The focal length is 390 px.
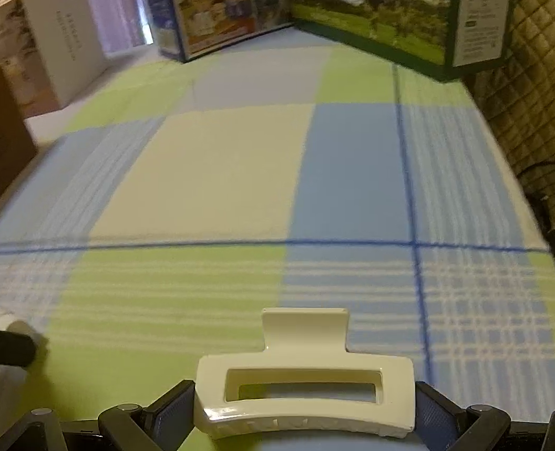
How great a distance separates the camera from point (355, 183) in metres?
0.263

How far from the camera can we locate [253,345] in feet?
0.610

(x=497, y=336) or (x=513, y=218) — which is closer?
(x=497, y=336)

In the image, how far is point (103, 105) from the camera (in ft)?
1.420

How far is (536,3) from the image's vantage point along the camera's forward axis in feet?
1.308

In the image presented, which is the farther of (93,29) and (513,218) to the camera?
(93,29)

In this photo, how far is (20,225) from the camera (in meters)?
0.293

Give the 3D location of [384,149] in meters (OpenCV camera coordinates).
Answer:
(0.080, -0.060, 0.288)

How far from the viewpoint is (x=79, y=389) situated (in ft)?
0.584

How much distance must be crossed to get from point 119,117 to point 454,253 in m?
0.358

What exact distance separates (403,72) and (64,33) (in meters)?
0.432

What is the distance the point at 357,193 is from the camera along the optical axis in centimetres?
25.5

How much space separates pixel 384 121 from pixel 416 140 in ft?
0.120

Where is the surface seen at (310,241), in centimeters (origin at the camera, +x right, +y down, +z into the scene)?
(2.0, 0.9, 23.0)

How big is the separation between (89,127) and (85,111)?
0.179 feet

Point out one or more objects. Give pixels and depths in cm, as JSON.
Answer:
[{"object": "white carton", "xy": [52, 35], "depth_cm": 40.8}]

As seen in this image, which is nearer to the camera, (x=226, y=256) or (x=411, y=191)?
(x=226, y=256)

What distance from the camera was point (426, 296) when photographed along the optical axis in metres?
0.193
